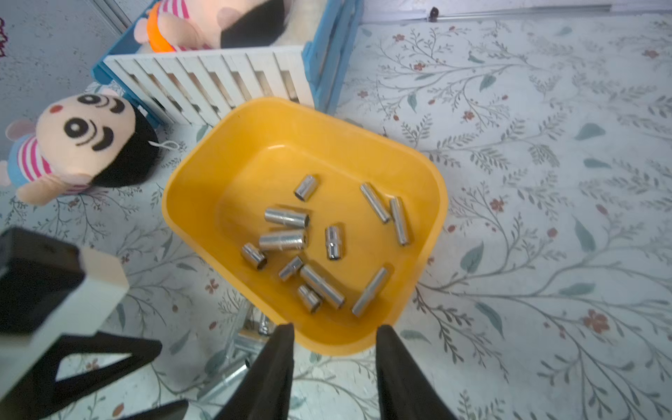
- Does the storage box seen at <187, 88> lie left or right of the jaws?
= left
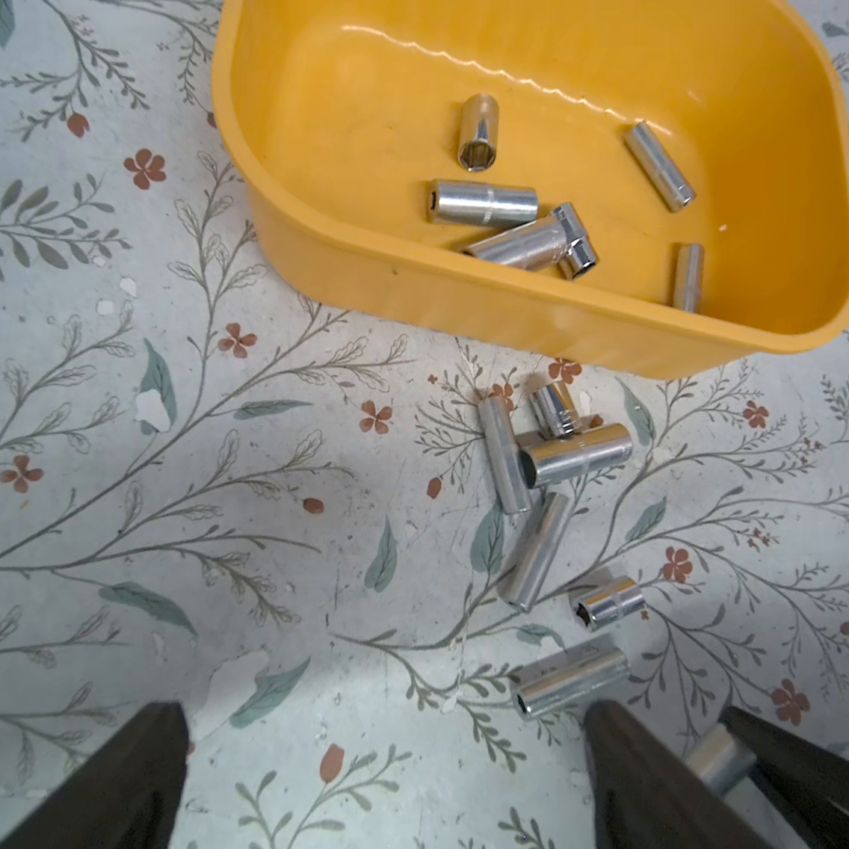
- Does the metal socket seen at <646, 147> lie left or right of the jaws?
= right
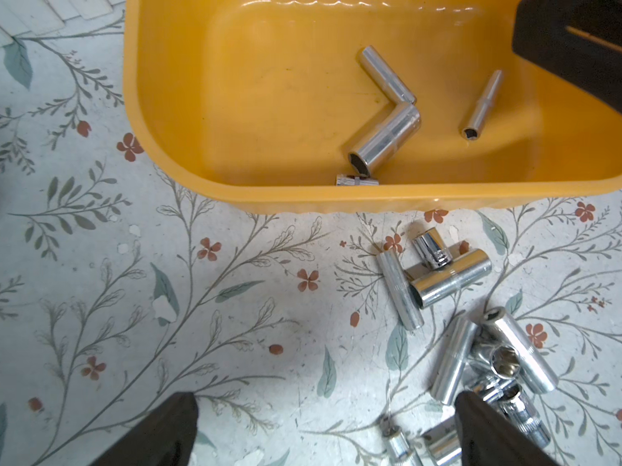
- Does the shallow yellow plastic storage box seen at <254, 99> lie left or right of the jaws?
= left
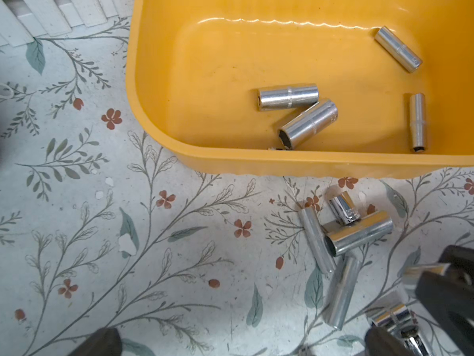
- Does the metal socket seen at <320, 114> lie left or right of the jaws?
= right
